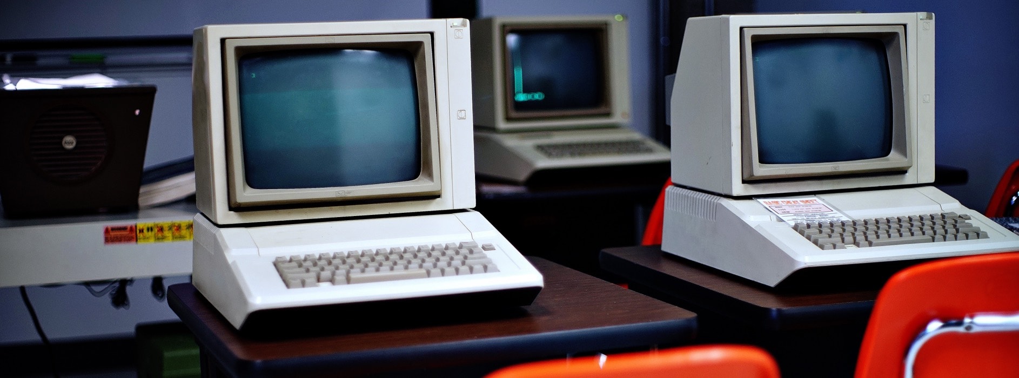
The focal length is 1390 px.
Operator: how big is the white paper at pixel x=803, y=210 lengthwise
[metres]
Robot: 0.14 meters
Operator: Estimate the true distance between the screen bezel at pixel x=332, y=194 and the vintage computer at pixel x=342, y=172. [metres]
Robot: 0.04 meters
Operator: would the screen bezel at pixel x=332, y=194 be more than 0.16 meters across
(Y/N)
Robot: Y
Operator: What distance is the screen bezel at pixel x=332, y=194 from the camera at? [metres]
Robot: 1.84 meters
